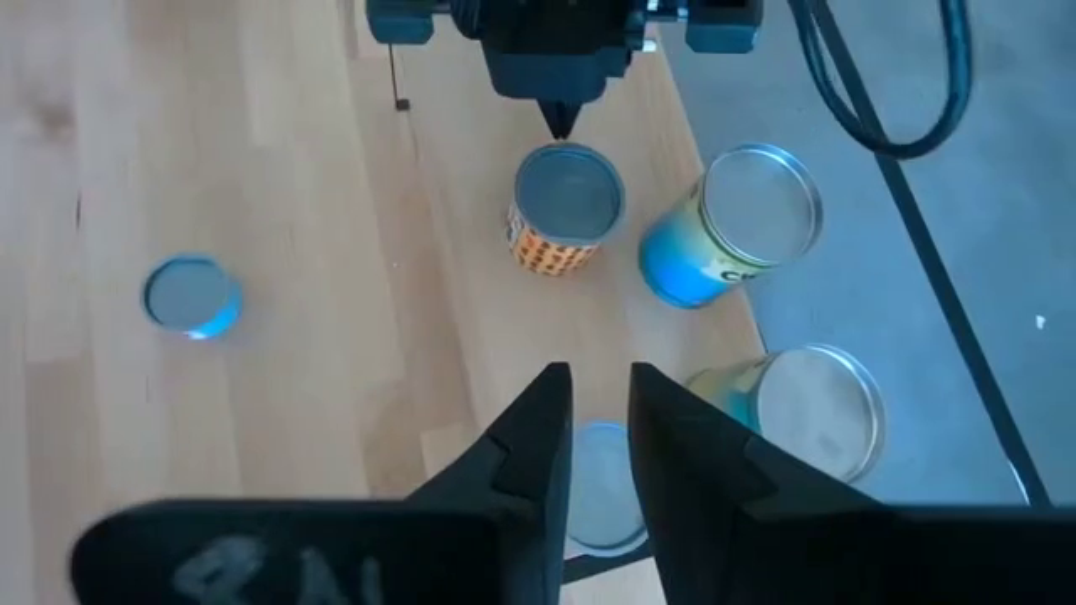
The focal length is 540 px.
1. The can at (x=742, y=226) — how wide is it in reality (mm)? Tell me briefly.
59 mm or so.
2. How long is the can at (x=742, y=226) (mm)? Tell me briefly.
110 mm or so.
3. From where this photo was taken, how far away is the can at (x=742, y=226) (mm)? Answer in a sentence.
It's 278 mm away.
